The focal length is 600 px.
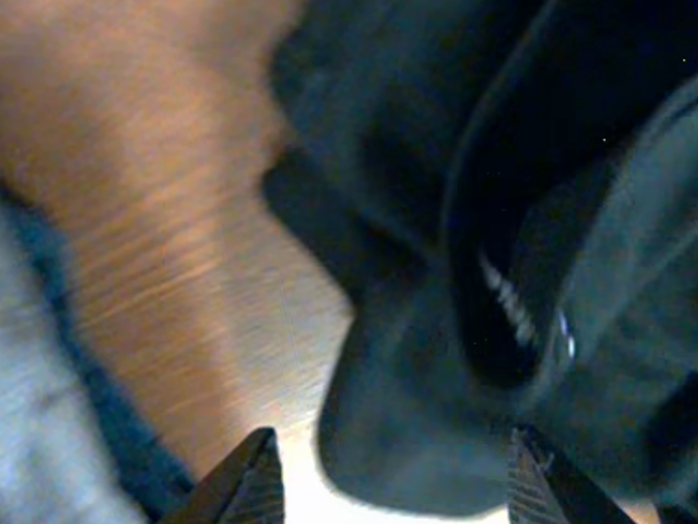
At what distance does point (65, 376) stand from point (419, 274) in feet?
0.420

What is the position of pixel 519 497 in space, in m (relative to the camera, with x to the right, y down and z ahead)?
(0.025, 0.034, 0.087)

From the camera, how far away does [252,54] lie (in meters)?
0.203

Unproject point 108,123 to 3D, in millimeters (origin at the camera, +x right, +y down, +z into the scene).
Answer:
(-87, -50, 224)

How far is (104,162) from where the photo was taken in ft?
0.754

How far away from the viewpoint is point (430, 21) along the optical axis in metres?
0.148

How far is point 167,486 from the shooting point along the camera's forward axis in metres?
0.273

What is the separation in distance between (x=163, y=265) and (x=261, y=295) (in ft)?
0.132

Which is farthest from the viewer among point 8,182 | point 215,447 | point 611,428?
point 215,447

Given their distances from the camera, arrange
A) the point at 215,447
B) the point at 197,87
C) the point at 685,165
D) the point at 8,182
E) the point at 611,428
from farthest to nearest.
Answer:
1. the point at 215,447
2. the point at 8,182
3. the point at 197,87
4. the point at 611,428
5. the point at 685,165

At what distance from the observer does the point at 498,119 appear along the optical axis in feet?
0.503

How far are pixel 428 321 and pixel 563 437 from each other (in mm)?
62

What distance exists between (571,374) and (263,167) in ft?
0.411

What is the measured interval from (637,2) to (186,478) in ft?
0.839

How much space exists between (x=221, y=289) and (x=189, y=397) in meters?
0.055

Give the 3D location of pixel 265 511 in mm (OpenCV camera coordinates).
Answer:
(-12, 35, 87)

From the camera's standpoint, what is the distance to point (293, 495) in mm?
272

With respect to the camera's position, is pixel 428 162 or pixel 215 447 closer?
pixel 428 162

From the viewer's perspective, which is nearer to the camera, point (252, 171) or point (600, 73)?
point (600, 73)

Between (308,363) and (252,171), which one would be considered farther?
(308,363)

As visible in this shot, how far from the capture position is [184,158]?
8.76 inches

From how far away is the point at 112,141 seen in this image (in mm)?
226

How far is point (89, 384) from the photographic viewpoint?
258mm
